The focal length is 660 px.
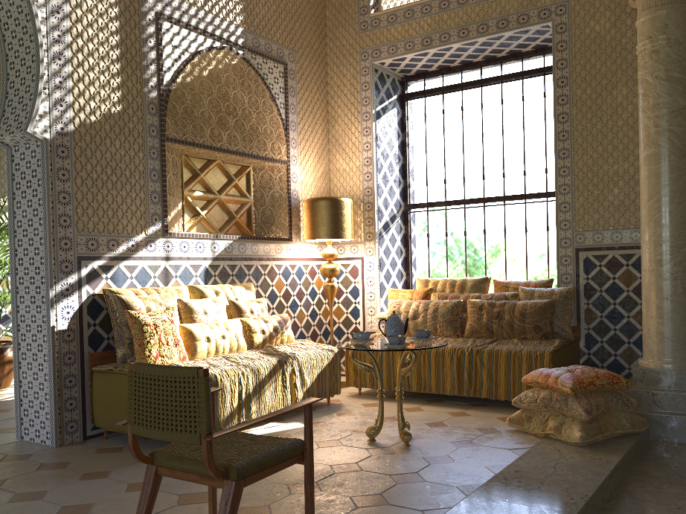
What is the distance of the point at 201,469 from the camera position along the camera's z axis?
3703 millimetres

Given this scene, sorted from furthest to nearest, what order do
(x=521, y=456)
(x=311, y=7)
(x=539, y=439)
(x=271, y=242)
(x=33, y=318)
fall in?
1. (x=311, y=7)
2. (x=271, y=242)
3. (x=33, y=318)
4. (x=539, y=439)
5. (x=521, y=456)

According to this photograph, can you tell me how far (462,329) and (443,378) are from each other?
938mm

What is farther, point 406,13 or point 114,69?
point 406,13

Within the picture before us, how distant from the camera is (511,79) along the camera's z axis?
1020cm

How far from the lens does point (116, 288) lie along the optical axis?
7.33 metres

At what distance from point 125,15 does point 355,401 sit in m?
5.41

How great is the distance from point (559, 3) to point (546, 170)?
2.33m

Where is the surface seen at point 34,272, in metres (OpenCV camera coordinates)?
(-3.16, 0.16, 6.81)

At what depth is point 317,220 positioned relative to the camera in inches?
378

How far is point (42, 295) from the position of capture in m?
6.74

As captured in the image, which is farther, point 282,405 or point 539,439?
point 282,405

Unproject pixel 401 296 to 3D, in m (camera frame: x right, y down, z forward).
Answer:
(0.85, 0.58, 9.58)

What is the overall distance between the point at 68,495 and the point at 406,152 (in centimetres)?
775

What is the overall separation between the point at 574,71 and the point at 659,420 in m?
4.56

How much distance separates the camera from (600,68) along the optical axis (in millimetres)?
8519

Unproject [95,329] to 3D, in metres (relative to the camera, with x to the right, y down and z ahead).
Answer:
(-2.65, 0.78, 7.09)

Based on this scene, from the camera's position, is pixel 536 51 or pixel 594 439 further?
pixel 536 51

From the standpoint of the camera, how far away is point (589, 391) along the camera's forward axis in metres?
6.37

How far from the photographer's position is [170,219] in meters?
8.08

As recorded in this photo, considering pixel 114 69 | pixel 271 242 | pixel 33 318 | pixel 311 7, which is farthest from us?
pixel 311 7

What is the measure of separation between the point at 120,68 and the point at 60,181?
1.57 m

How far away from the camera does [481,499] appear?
15.6 ft
